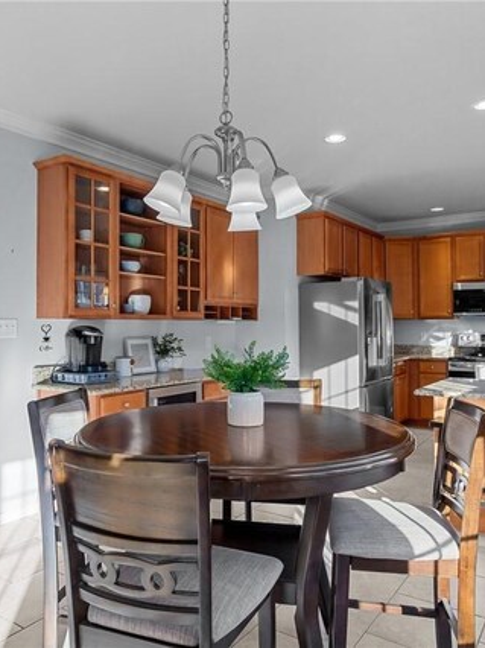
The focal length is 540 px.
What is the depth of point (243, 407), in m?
2.012
